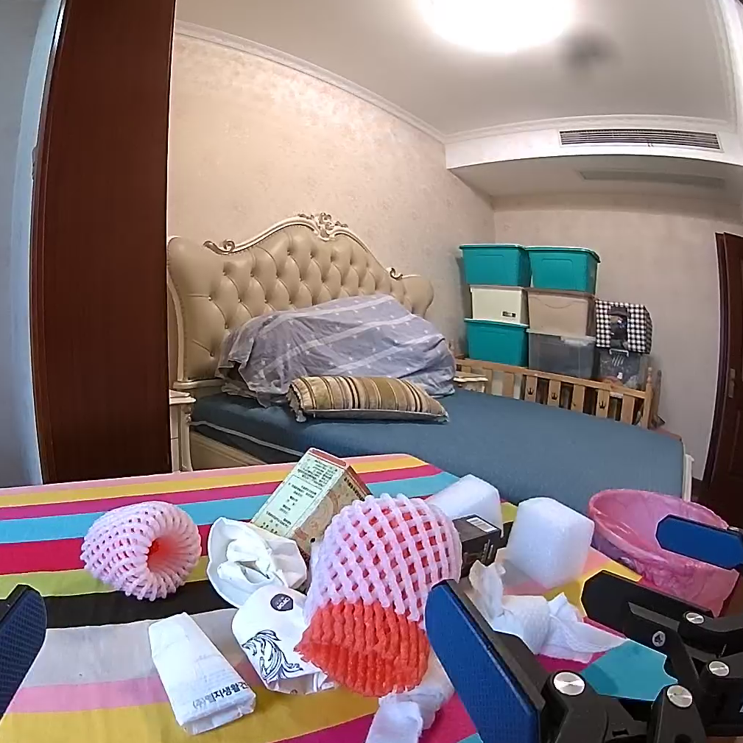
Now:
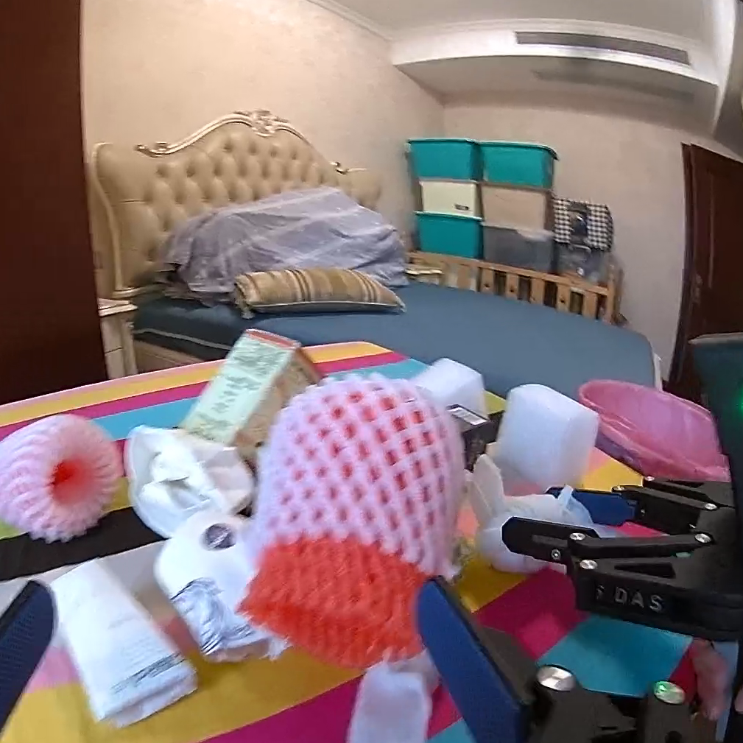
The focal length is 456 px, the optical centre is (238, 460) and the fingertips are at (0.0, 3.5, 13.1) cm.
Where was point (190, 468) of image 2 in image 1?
[259, 554]
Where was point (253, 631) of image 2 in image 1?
[302, 667]
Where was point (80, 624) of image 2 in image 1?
[169, 658]
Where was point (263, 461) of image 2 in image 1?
[317, 552]
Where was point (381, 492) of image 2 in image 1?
[397, 575]
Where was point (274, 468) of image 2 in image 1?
[326, 555]
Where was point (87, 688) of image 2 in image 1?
[170, 705]
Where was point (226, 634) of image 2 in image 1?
[282, 669]
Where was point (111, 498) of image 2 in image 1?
[190, 572]
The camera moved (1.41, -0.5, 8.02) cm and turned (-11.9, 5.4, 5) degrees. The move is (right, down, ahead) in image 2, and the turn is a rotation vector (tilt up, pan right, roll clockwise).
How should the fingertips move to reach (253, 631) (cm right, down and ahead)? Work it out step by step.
In image 1: (302, 667)
Lens distortion: too large to triangulate
Depth by eye ~ 17.3 cm
Right of the camera ~ 0.6 cm
Down from the camera ~ 6.8 cm
From the fingertips = (right, down, depth) - fingertips = (0.6, 6.8, 17.3) - (0.0, 3.5, 13.1) = (0.6, 3.3, 4.2) cm
Is that point where the fingertips would close? no
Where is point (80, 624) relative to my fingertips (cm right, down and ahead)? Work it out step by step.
In image 1: (169, 658)
Lens distortion: too large to triangulate
Depth by eye ~ 18.7 cm
Right of the camera ~ -7.1 cm
Down from the camera ~ 7.4 cm
From the fingertips = (right, down, depth) - fingertips = (-7.1, 7.4, 18.7) - (0.0, 3.5, 13.1) = (-7.1, 3.9, 5.6) cm
Is that point where the fingertips would close? no
